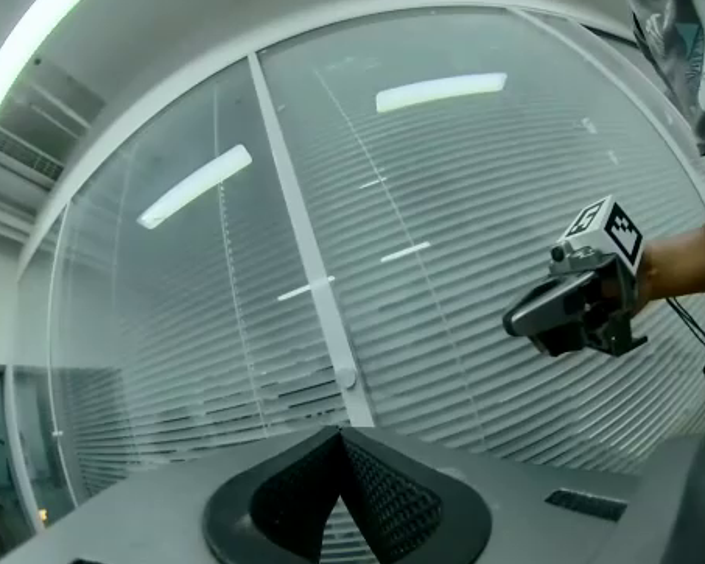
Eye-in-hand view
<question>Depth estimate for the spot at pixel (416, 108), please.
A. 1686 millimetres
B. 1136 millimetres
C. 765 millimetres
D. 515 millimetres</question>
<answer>D. 515 millimetres</answer>
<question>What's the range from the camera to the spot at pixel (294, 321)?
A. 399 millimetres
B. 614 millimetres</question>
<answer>A. 399 millimetres</answer>
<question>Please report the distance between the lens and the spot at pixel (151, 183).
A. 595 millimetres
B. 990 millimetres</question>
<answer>A. 595 millimetres</answer>
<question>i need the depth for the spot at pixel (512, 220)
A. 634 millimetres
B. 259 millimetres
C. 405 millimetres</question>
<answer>C. 405 millimetres</answer>
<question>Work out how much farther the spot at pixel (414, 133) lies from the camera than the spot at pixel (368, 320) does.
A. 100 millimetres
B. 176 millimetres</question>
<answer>A. 100 millimetres</answer>
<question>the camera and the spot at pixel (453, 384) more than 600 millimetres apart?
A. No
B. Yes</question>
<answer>A. No</answer>
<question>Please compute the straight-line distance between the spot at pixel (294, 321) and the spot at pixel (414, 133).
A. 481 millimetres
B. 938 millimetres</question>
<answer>A. 481 millimetres</answer>
